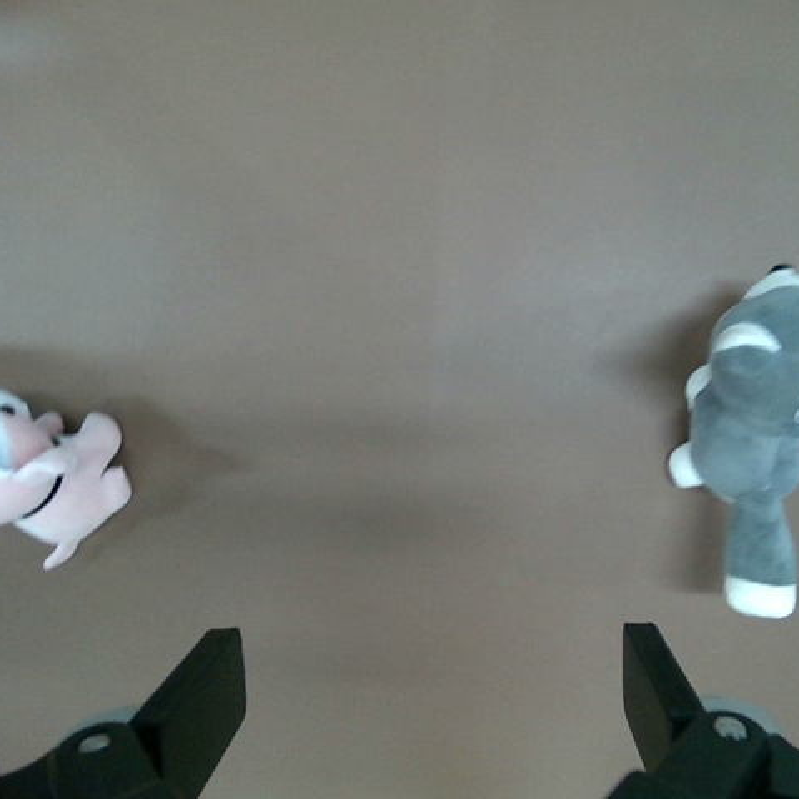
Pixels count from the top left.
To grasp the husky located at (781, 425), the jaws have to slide right.
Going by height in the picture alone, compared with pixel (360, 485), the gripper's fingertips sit lower.
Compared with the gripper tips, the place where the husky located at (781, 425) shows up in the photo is higher.
